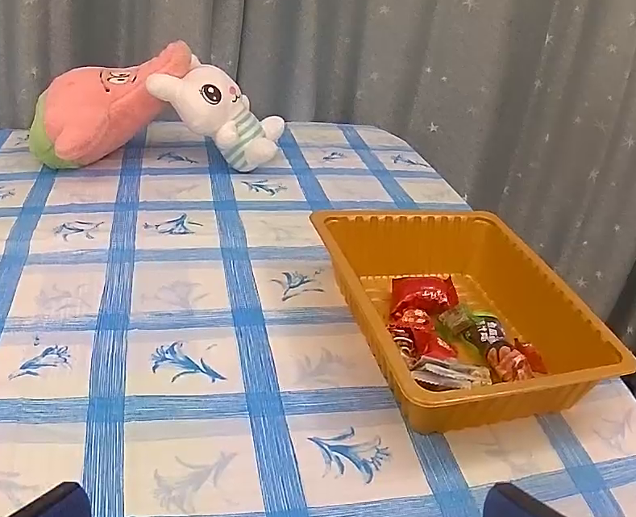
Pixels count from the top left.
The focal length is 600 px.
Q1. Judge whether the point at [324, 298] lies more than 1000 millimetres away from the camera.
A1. No

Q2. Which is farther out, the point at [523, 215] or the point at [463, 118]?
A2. The point at [523, 215]

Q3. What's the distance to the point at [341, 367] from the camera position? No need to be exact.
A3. 488 millimetres

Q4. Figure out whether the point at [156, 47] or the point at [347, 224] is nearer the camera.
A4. The point at [347, 224]

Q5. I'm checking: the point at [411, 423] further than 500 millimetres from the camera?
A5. No

